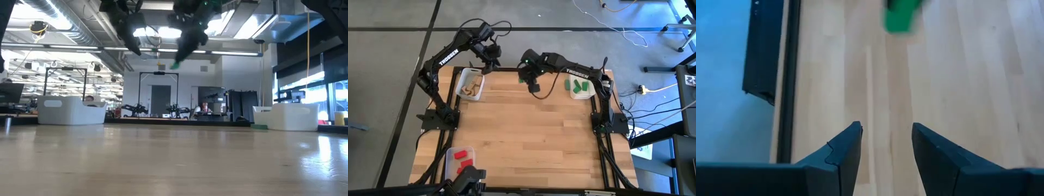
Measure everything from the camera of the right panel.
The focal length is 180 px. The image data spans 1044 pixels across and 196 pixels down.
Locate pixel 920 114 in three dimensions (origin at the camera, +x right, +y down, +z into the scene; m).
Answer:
(0.103, 0.032, 0.373)

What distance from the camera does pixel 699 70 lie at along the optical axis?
1.16m

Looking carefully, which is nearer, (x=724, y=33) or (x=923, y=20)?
(x=923, y=20)

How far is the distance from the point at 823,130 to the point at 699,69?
4.423ft

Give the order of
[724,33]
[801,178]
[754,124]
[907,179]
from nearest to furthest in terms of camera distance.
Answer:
[801,178] < [907,179] < [754,124] < [724,33]

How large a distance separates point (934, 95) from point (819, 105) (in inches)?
9.82

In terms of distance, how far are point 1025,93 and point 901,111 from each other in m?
0.30

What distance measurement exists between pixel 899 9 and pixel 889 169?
0.28m

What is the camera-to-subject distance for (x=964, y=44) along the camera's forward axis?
0.43m

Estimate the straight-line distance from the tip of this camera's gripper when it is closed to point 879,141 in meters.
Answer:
0.25

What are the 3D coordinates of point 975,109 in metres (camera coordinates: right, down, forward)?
(0.230, 0.020, 0.386)

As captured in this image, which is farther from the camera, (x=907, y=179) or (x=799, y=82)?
(x=799, y=82)

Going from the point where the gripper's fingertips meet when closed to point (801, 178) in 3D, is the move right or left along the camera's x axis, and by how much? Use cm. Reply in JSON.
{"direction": "left", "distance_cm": 2.4}

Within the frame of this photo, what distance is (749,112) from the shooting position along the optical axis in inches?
43.48

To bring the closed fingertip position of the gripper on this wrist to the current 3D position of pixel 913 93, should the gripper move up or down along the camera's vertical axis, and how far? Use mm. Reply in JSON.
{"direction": "up", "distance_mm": 32}

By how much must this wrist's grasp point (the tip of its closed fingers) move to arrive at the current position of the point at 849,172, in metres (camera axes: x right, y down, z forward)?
(-0.019, 0.011, -0.037)

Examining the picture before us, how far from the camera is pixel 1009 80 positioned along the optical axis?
41.0 cm

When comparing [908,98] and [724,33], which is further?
[724,33]

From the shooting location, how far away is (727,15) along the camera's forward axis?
127.4cm

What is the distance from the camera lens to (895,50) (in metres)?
0.41

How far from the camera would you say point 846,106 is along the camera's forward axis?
0.37 meters

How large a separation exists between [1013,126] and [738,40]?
5.176ft

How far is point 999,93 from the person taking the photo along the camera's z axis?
0.40 metres

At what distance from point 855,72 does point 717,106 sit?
1185mm

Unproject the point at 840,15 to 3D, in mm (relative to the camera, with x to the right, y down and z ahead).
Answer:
(-74, -203, 422)

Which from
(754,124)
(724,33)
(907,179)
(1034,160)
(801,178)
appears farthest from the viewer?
(724,33)

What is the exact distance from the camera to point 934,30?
0.43m
